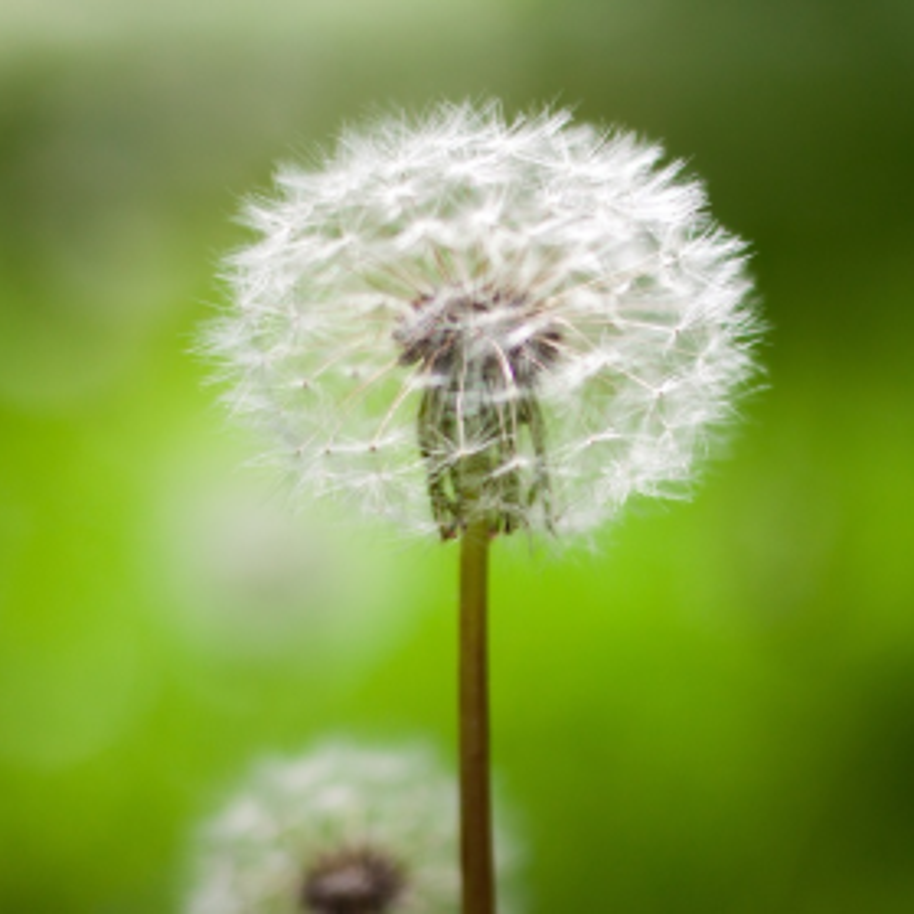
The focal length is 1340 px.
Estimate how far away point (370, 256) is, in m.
0.11
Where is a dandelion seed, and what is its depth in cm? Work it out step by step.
Position in the image: (488, 321)
Opposite edges: (220, 321), (755, 328)
Span in the image = sqrt((755 - 220)^2 + (328 - 321)^2) = 535 px
Real span ≈ 4.4 cm
Distance from the camera = focal length * real span / span in the image = 1340 * 4.4 / 535 = 11.0 cm
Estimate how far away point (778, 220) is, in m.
0.15
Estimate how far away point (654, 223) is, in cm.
11.3
